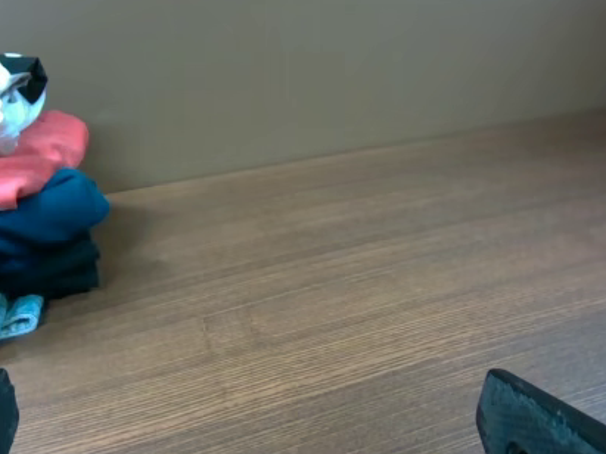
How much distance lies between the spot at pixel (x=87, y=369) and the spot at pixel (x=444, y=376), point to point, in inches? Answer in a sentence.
The distance of the spot at pixel (x=87, y=369) from the spot at pixel (x=444, y=376) is about 9.7 in.
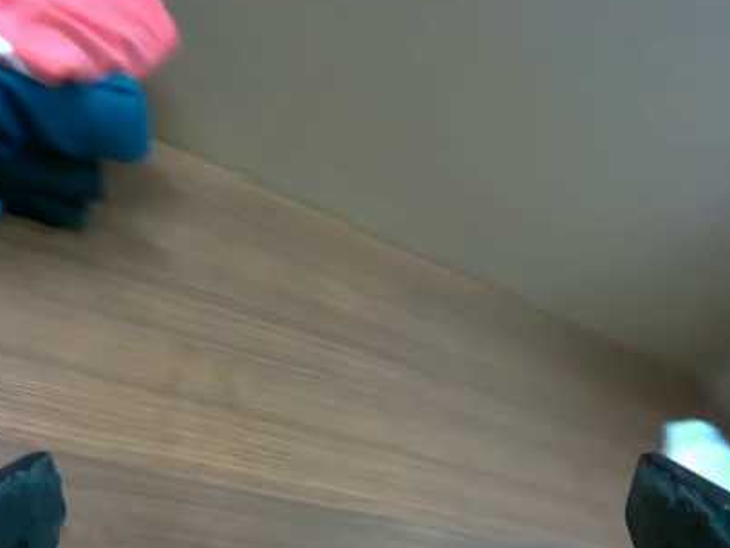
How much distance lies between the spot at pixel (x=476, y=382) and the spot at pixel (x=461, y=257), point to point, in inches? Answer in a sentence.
The distance of the spot at pixel (x=476, y=382) from the spot at pixel (x=461, y=257) is about 8.7 in.
